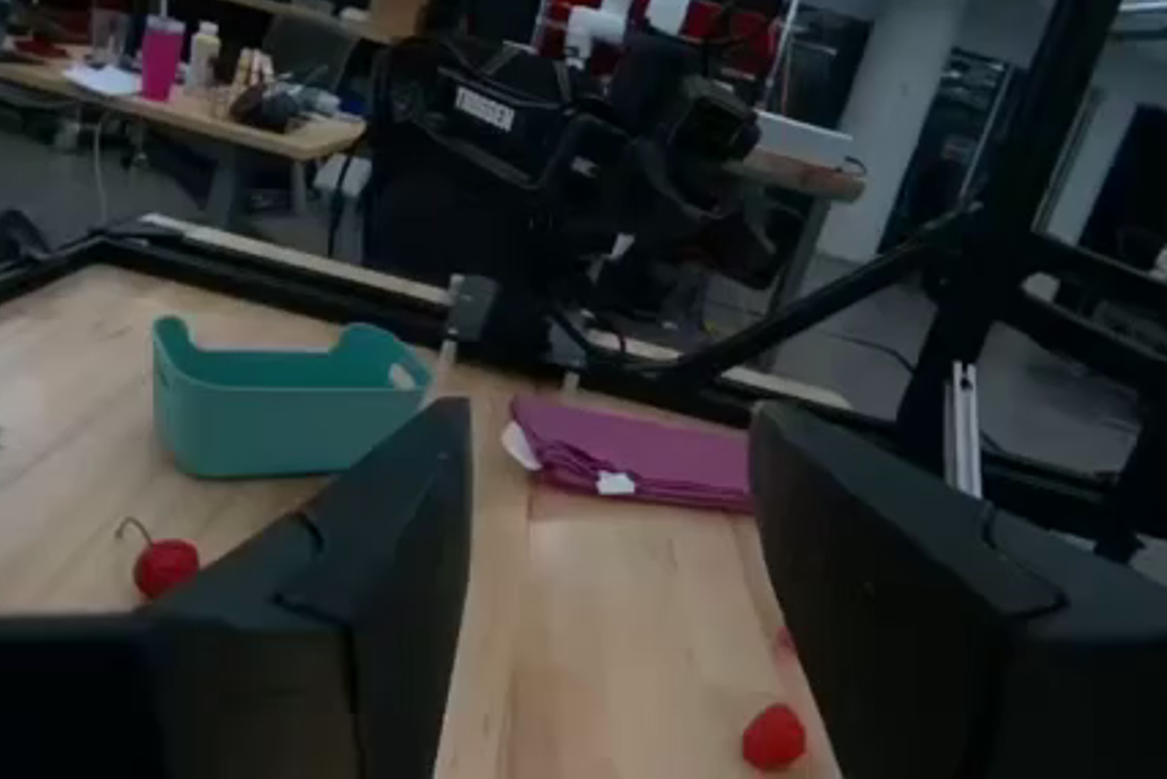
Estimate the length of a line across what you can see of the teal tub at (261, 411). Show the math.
Real size ≈ 14.3 cm
Edges: (154, 397), (422, 397)
Apparent size = 422 - 154 = 268 px
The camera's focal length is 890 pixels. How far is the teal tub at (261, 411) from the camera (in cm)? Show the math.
Depth = focal length × real size / apparent size = 890 × 14.3 / 268 = 47.5 cm
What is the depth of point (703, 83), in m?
0.607
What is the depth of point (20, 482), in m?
0.426
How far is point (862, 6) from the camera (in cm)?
466.9
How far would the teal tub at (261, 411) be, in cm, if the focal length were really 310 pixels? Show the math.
Depth = focal length × real size / apparent size = 310 × 14.3 / 268 = 16.5 cm
